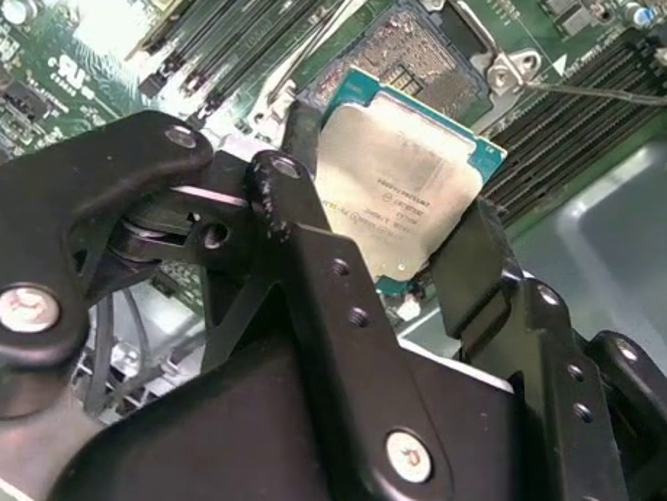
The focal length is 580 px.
1. Guess how far pixel (51, 327) is from the lens.
Approx. 2.4in
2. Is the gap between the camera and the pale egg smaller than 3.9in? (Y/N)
Not in frame
